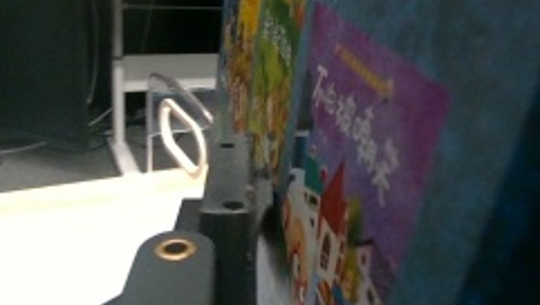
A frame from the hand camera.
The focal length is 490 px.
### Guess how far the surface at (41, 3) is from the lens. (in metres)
1.524 metres

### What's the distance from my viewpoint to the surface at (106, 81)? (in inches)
75.9 inches

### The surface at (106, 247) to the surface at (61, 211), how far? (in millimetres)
74 millimetres

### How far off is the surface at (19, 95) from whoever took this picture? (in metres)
1.699 metres

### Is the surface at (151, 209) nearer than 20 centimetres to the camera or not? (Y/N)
N

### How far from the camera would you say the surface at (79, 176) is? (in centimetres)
177.2 centimetres

